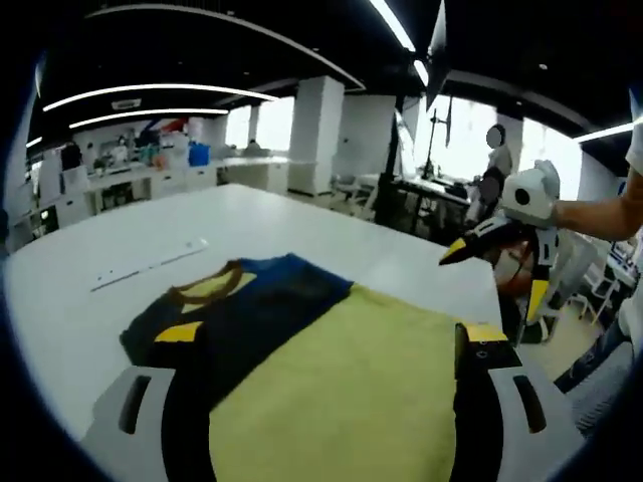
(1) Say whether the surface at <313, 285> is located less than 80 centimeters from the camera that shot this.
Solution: Yes.
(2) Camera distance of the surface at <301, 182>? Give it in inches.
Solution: The depth is 152.7 inches.
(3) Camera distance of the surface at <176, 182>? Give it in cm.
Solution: The camera is 172.2 centimeters from the surface at <176, 182>.
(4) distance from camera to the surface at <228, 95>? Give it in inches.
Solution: About 171.3 inches from the camera.
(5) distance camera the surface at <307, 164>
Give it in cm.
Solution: Roughly 369.5 centimeters from the viewpoint.
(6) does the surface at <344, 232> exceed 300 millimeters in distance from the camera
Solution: Yes.
